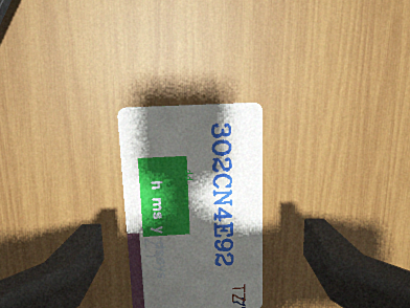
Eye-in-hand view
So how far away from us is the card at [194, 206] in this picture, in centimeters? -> It's about 15.2 centimeters away.
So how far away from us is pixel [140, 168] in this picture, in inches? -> Around 5.8 inches.
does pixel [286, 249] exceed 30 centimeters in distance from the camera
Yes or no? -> No.
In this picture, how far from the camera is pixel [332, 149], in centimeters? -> 15.3 centimeters.
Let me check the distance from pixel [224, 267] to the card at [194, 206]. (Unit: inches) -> Around 1.1 inches.
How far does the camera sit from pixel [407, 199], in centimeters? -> 16.0 centimeters from the camera.
